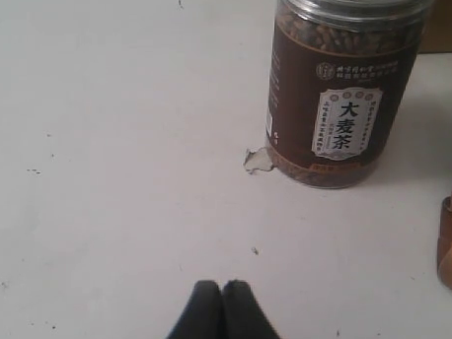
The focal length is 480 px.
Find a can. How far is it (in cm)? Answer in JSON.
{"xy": [345, 80], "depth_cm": 23.3}
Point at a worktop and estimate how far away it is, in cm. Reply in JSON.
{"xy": [48, 121], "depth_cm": 34.1}
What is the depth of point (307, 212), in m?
0.284
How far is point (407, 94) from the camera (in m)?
0.357
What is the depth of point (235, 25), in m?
0.424
